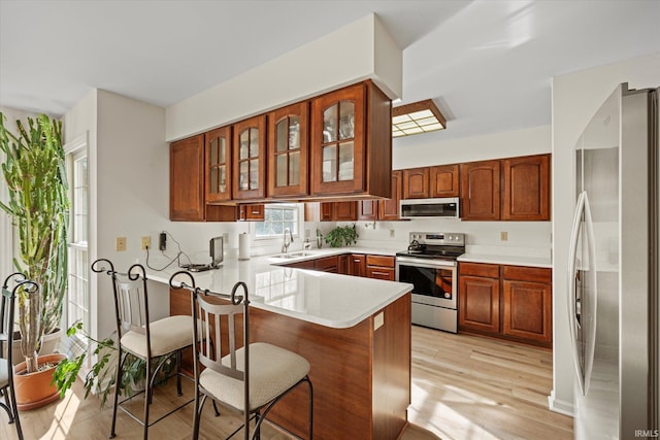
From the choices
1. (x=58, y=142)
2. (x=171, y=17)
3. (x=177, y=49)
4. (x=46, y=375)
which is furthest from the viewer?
(x=58, y=142)

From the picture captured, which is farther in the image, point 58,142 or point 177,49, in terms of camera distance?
point 58,142

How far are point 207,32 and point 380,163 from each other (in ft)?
4.05

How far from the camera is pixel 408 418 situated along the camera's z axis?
2070mm

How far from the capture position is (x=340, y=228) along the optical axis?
17.2 ft

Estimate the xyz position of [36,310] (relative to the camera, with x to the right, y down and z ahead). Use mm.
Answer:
(-2285, 707, 2293)

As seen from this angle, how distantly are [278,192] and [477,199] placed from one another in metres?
2.77

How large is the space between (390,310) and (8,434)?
2.60 metres

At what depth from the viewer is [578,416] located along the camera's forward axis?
137 cm

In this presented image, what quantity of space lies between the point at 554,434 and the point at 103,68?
3.93 m

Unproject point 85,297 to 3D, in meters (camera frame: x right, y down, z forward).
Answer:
(-2.24, 0.71, 2.69)

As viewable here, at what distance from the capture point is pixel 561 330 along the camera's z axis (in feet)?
7.09

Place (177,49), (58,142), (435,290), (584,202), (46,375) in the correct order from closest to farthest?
(584,202) < (177,49) < (46,375) < (58,142) < (435,290)

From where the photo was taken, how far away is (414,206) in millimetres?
4172

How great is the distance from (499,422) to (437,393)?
0.45m

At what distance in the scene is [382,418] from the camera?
1644 millimetres

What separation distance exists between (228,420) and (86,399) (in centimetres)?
120

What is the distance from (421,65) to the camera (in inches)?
79.7

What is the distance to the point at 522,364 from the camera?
2848 mm

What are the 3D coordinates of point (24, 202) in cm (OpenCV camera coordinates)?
(-239, -14, 230)

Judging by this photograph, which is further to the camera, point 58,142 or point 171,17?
point 58,142

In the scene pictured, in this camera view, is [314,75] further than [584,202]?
Yes

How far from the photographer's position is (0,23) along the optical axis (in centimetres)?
158
